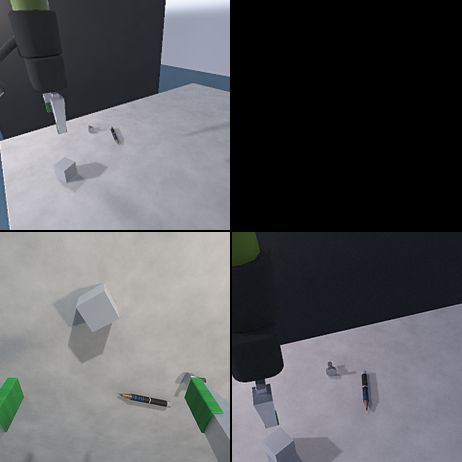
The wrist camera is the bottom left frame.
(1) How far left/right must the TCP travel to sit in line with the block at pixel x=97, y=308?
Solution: 0.7 cm to the left
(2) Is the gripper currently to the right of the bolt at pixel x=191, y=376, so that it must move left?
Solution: nope
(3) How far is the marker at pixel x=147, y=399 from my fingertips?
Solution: 25.0 cm
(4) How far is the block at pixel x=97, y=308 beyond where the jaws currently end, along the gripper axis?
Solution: 11.8 cm
